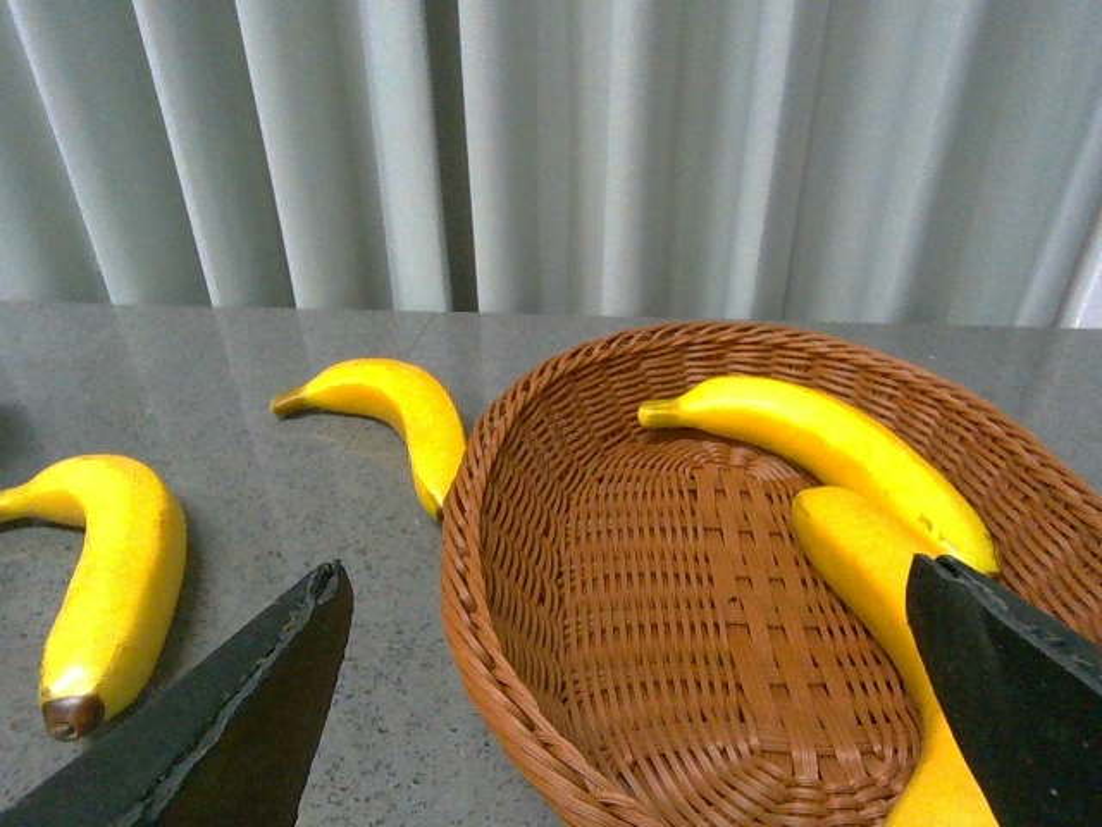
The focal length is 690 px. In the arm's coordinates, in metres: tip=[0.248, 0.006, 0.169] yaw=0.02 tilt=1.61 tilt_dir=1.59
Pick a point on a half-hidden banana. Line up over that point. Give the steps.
Half-hidden banana: pixel (870, 571)
Spot straight below the gripper: below the picture
Offset right in the picture ≈ 0.115 m
Offset up in the picture ≈ 0.135 m
Picture right, in the arm's axes = (cos(yaw), sin(yaw)) = (cos(0.02), sin(0.02)) = (1.000, 0.020)
Picture up, in the arm's axes = (-sin(yaw), cos(yaw)) = (-0.020, 1.000)
Move = offset right × picture right + offset up × picture up = 0.115 × (1.000, 0.020) + 0.135 × (-0.020, 1.000) = (0.112, 0.137) m
Goal = tip + move = (0.248, 0.006) + (0.112, 0.137) = (0.360, 0.143) m
Distance to move = √(0.112² + 0.137²) = 0.177 m
Lined up before moving (within 0.02 m)? 0.177 ≥ 0.02, so no
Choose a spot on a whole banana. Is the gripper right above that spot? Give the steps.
Whole banana: pixel (810, 433)
Spot straight below the gripper: below the picture
Offset right in the picture ≈ 0.123 m
Offset up in the picture ≈ 0.239 m
Picture right, in the arm's axes = (cos(yaw), sin(yaw)) = (cos(0.02), sin(0.02)) = (1.000, 0.020)
Picture up, in the arm's axes = (-sin(yaw), cos(yaw)) = (-0.020, 1.000)
Move = offset right × picture right + offset up × picture up = 0.123 × (1.000, 0.020) + 0.239 × (-0.020, 1.000) = (0.118, 0.241) m
Goal = tip + move = (0.248, 0.006) + (0.118, 0.241) = (0.366, 0.247) m
Distance to move = √(0.118² + 0.241²) = 0.268 m
Lined up (within 0.02 m)? 0.268 ≥ 0.02, so no
